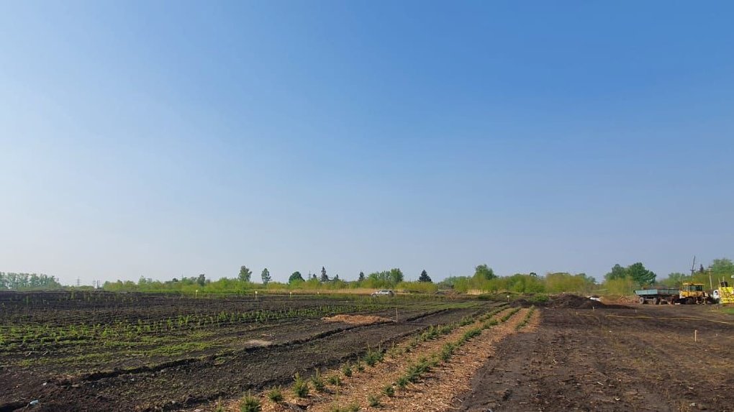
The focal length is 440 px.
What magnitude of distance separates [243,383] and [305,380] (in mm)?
1386

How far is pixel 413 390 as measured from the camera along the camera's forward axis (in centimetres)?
936

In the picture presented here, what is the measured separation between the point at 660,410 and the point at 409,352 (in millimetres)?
7655

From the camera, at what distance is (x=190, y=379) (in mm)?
10234

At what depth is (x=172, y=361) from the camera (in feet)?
40.1

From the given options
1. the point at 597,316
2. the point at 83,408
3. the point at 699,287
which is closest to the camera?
the point at 83,408

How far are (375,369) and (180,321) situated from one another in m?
17.3

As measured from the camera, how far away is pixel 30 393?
8727 mm

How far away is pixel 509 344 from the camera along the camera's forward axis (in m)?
16.9

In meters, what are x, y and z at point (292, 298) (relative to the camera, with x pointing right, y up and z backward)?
(-9.80, -12.21, -57.94)

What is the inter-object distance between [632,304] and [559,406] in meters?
56.9

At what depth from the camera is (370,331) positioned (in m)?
21.2

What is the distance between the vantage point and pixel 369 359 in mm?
12078

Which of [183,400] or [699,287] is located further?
[699,287]

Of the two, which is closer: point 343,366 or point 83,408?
point 83,408

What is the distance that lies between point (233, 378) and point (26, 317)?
2384cm

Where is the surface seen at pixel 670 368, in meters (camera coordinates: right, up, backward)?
(8.14, -4.37, -11.82)

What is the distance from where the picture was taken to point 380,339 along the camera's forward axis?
1797cm

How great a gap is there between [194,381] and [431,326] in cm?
1338

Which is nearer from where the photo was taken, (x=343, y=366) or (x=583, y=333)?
(x=343, y=366)

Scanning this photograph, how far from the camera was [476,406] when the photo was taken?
823 centimetres

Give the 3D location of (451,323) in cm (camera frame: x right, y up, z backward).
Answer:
(485, -673, -2528)

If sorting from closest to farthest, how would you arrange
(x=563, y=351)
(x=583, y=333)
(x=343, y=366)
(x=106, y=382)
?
(x=106, y=382)
(x=343, y=366)
(x=563, y=351)
(x=583, y=333)
